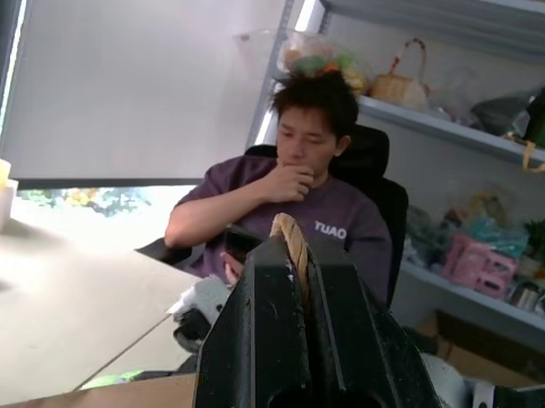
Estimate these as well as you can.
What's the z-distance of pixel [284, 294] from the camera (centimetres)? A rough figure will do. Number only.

7

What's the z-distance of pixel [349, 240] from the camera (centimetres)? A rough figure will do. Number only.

106

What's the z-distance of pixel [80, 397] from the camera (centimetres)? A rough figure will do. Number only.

19

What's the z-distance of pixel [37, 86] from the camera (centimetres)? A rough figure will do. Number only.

95

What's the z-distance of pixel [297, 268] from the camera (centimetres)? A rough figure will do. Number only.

8

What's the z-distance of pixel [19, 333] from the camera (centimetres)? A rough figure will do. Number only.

40

